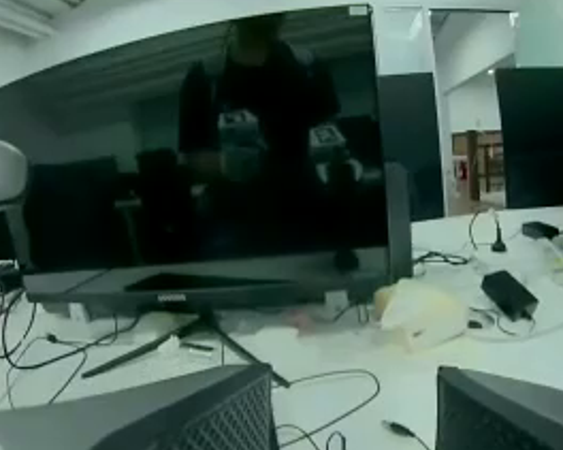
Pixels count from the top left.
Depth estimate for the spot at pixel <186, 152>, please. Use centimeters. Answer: 39.8
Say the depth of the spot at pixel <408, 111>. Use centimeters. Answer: 69.2
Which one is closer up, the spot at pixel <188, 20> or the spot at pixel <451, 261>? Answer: spot at pixel <451, 261>
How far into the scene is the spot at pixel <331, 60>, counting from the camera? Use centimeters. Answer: 34.9
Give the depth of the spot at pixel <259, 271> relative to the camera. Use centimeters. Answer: 41.9
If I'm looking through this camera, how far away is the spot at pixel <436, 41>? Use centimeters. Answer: 246.7
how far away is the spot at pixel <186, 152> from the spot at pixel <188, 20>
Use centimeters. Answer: 294.6
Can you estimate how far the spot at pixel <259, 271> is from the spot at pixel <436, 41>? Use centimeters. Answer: 304.4
